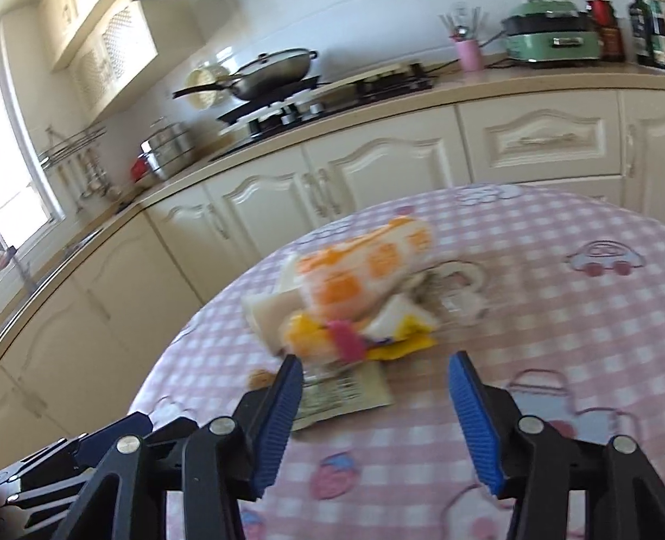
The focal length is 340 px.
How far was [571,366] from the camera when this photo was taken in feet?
0.505

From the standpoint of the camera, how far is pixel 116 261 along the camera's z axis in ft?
3.605

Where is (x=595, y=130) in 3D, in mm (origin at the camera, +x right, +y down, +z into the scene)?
(587, -330, 540)

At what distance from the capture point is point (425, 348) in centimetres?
19.6

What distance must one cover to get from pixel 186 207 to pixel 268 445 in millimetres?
1210

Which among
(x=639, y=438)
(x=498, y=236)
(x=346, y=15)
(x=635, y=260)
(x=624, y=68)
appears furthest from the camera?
(x=346, y=15)

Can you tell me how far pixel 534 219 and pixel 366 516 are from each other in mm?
289

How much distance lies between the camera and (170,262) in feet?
4.386

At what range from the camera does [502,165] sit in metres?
0.691

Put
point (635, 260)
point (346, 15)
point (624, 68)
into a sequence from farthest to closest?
point (346, 15) → point (624, 68) → point (635, 260)

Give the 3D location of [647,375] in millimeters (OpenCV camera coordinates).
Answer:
(176, 60, 119)

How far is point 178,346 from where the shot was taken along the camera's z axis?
1.118 ft

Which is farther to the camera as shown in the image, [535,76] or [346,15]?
[346,15]

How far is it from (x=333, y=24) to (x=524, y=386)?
1387mm

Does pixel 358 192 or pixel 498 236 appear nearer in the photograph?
pixel 498 236

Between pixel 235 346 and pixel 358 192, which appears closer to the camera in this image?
pixel 235 346

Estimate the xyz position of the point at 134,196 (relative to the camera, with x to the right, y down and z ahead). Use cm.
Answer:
(-116.2, -42.6, 167.3)

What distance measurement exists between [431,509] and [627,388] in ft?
0.416

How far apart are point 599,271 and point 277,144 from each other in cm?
83.1

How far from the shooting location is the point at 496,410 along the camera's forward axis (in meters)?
0.078

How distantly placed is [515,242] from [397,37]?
1.144 metres

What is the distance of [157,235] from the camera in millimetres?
1284

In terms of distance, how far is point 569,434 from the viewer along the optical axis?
0.124 meters
